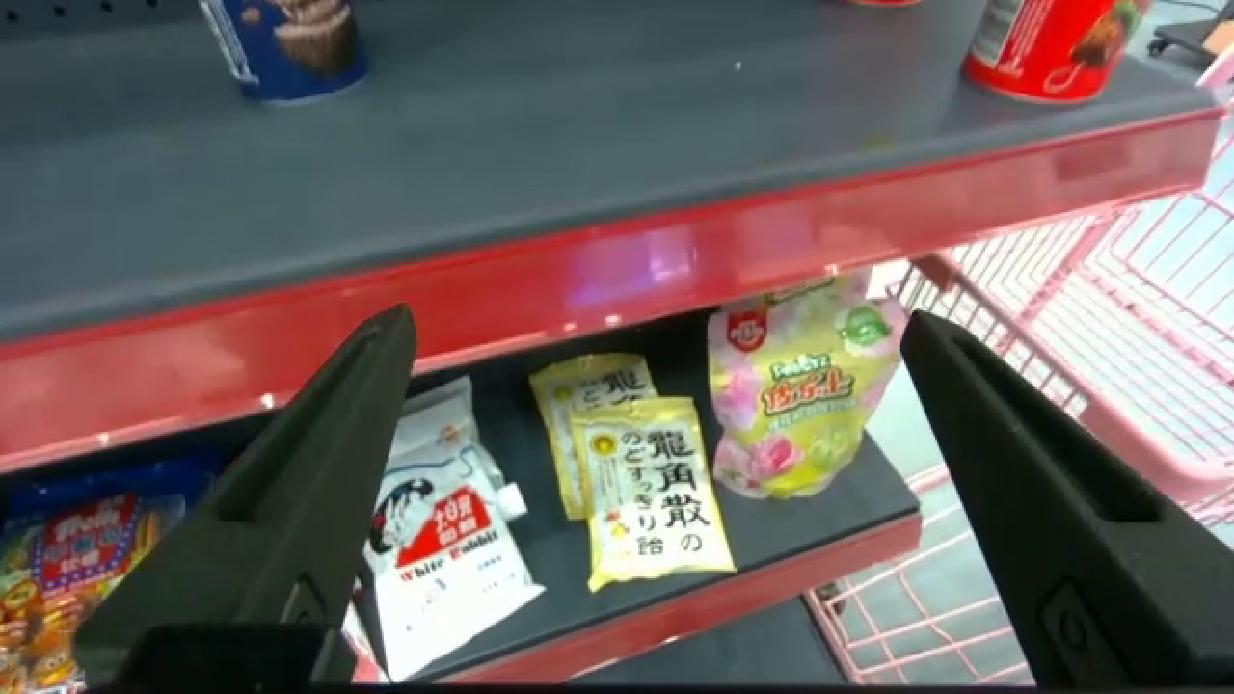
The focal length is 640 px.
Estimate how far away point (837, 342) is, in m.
0.538
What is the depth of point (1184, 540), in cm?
7.9
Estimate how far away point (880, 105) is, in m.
0.302
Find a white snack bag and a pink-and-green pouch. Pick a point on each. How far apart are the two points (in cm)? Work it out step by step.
White snack bag: at (446, 550), depth ≈ 55.1 cm
Pink-and-green pouch: at (793, 384), depth ≈ 54.8 cm
Offset in the image plane ≈ 33.1 cm
Depth offset = 55.1 − 54.8 = 0.3 cm
Distance = √(offset in the image plane² + depth offset²) = √(33.1² + 0.3²) = 33.1 cm
